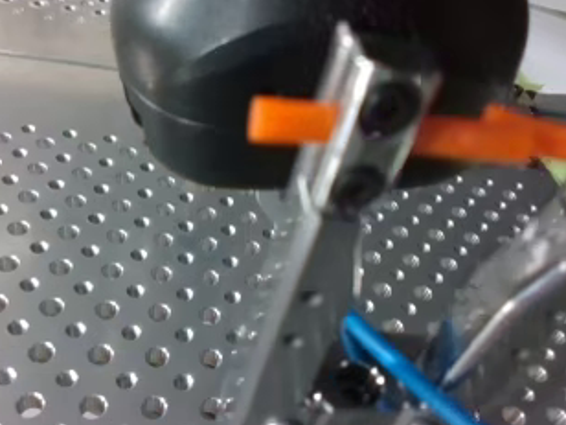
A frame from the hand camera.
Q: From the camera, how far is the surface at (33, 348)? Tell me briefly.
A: 19.5 cm from the camera.
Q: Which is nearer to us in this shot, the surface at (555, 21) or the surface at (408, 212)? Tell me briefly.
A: the surface at (408, 212)
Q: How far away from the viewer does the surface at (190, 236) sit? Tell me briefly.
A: Depth: 25.2 cm.
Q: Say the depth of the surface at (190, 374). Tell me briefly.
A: 20.2 cm.
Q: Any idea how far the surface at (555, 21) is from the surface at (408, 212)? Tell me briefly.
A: Roughly 42.1 cm.
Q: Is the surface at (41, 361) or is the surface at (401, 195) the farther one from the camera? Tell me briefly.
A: The surface at (401, 195) is the farther one.
